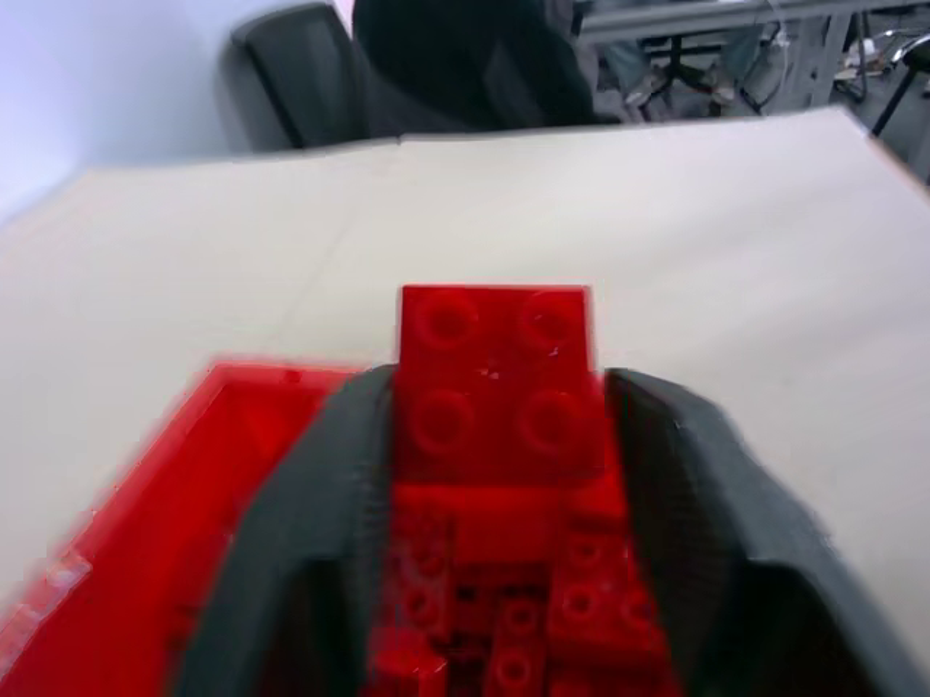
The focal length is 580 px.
(1) How much jaw opening does the red block at (499,400) require, in cm? Digits only.
Solution: 3.3
(2) Camera-to-red block at (499,400) range, in cm? Digits only.
Solution: 9.2
